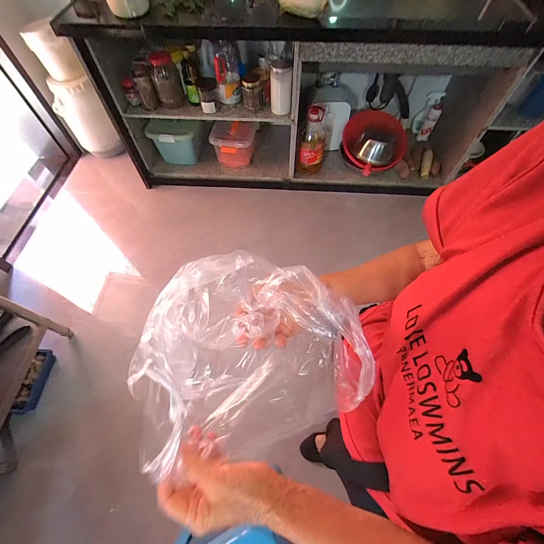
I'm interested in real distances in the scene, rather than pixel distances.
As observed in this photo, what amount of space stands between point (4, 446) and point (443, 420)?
1494 millimetres

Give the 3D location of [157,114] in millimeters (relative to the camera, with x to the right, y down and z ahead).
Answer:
(-556, -762, 1356)

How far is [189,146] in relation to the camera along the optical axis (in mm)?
1538

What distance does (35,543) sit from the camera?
0.997m

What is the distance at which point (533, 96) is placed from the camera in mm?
1203

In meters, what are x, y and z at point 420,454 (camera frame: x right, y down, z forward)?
(0.128, 0.157, 0.241)

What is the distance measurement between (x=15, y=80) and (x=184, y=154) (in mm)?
868

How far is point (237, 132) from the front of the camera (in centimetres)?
148.2

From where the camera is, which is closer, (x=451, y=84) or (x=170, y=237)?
(x=170, y=237)

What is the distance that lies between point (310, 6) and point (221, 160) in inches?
31.46

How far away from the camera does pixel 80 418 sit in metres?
1.233

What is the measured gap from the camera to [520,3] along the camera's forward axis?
1153 mm

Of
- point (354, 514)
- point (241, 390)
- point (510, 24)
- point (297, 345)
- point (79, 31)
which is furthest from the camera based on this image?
point (510, 24)

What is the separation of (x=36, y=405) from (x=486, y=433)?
1515mm

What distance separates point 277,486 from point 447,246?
30.0 centimetres

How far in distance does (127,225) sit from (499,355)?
169.0 centimetres

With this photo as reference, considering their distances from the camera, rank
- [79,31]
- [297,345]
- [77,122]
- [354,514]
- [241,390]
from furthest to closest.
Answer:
[77,122] → [79,31] → [297,345] → [241,390] → [354,514]

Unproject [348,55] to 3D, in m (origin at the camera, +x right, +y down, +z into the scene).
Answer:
(0.318, -0.894, 1.158)

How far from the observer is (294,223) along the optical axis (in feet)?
5.354

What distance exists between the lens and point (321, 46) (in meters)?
1.075

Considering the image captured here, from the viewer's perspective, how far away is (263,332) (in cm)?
37.6

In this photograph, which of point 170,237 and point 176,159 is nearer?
point 170,237

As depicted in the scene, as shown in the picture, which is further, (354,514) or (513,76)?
(513,76)
